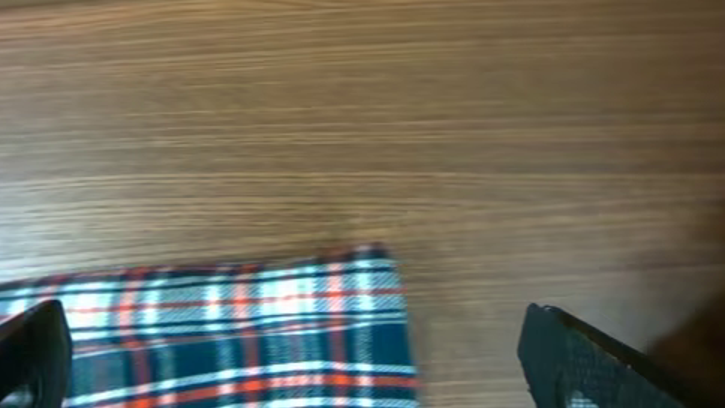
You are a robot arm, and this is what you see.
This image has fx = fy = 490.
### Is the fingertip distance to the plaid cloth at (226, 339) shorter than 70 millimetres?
No.

